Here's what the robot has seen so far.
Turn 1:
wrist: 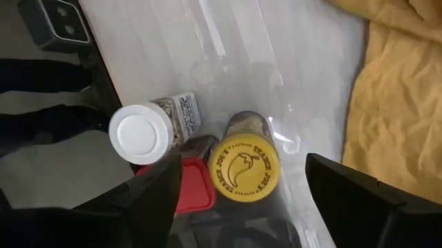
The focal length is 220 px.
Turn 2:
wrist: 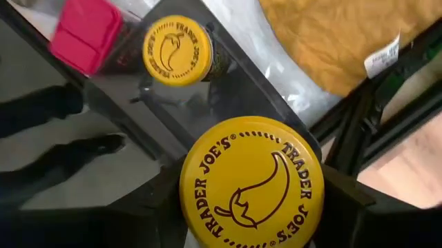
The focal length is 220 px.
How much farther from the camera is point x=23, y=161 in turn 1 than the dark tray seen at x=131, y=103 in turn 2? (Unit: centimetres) 99.7 centimeters
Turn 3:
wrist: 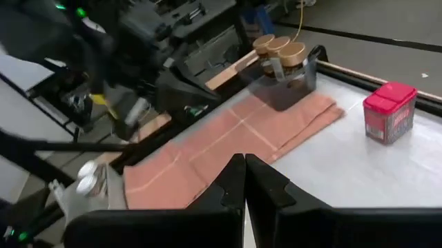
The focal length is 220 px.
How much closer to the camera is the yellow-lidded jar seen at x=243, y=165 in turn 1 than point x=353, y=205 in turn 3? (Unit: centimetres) 18.2 centimeters
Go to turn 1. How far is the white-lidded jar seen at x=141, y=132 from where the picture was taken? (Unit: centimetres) Approximately 15.9 centimeters
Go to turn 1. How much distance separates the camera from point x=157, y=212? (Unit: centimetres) Approximately 7.8 centimeters
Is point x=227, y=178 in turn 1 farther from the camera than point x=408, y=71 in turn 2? No
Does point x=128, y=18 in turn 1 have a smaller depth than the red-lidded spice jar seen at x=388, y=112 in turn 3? Yes
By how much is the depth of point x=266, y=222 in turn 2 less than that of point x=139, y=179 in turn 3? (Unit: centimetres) 50.3 centimeters
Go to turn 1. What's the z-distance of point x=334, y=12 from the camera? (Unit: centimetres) Approximately 22.2 centimeters
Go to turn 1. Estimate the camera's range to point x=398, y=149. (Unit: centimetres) Approximately 23.8 centimeters
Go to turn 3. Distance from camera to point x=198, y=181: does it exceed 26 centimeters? Yes
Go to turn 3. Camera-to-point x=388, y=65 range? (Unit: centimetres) Approximately 174.3 centimeters
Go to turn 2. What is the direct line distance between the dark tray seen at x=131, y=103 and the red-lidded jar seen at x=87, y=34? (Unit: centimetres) Approximately 10.4 centimeters
